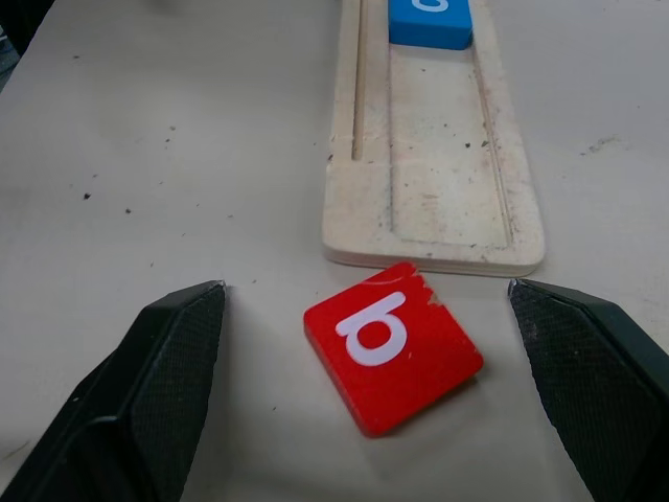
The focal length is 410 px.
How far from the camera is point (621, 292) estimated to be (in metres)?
0.11

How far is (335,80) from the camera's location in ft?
0.48

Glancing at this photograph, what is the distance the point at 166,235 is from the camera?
0.369 feet

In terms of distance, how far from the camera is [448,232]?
0.11 meters

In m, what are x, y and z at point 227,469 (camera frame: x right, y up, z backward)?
(-0.020, -0.044, -0.083)

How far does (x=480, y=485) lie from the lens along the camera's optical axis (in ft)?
0.27

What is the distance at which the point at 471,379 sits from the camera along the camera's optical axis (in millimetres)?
94

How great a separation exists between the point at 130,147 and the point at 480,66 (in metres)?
0.12

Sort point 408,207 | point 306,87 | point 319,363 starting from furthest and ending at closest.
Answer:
point 306,87 > point 408,207 > point 319,363

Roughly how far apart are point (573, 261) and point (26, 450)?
0.446ft

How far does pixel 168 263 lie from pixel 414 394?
6.9cm

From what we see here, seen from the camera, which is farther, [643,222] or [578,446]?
[643,222]

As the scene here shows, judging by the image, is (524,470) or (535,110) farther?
(535,110)

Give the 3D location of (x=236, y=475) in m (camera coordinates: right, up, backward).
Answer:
(-0.018, -0.045, -0.082)

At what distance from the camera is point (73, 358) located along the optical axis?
0.309ft

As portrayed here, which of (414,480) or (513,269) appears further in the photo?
(513,269)

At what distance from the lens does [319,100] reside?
5.59 inches

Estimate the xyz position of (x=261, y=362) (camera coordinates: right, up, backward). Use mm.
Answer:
(-15, -26, -95)

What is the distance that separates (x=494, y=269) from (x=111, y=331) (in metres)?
0.10

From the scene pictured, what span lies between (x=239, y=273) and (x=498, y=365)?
0.07 metres

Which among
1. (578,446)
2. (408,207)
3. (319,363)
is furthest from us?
(408,207)

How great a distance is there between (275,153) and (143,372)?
8.4cm

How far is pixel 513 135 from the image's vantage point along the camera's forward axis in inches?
5.12
